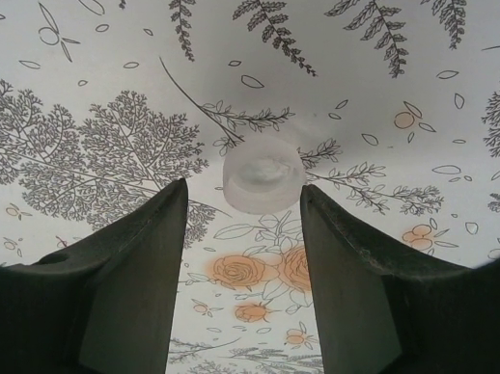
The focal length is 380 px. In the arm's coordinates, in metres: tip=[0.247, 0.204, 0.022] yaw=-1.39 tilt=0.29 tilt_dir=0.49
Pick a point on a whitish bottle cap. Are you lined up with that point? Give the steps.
Whitish bottle cap: pixel (263, 176)
Where the gripper would land: (246, 170)
Gap right in the image ≈ 0.007 m
Gap up in the image ≈ -0.003 m
Image right, in the arm's axes = (cos(yaw), sin(yaw)) = (cos(-1.39), sin(-1.39)) = (0.180, -0.984)
Image up, in the arm's axes = (-sin(yaw), cos(yaw)) = (0.984, 0.180)
Move = gap right · image right + gap up · image up = 0.007 · (0.180, -0.984) + (-0.003) · (0.984, 0.180) = (-0.002, -0.007) m
Goal = tip + move = (0.247, 0.204) + (-0.002, -0.007) = (0.245, 0.197) m
Distance to move = √((-0.002)² + (-0.007)²) = 0.007 m
Lined up (within 0.02 m)? 0.007 < 0.02, so yes
